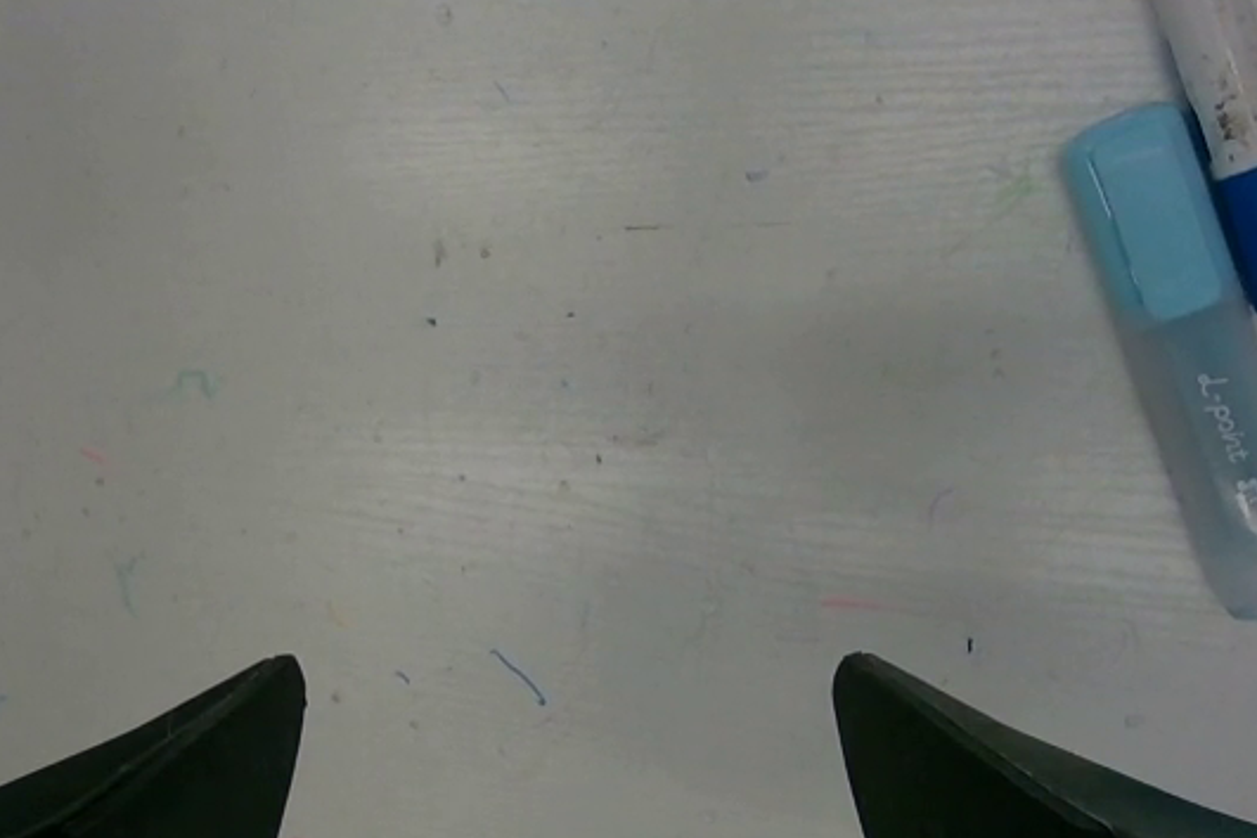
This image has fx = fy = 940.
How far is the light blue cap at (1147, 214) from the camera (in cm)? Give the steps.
Real size ≈ 4.5 cm
Opposite edges: (1114, 118), (1183, 315)
Size in pixels = √((1183 - 1114)² + (315 - 118)²) = 209 px
Depth = focal length · real size / size in pixels = 940 · 4.5 / 209 = 20.2 cm
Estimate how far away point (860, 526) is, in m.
0.250
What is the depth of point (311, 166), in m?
0.284
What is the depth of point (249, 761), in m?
0.123
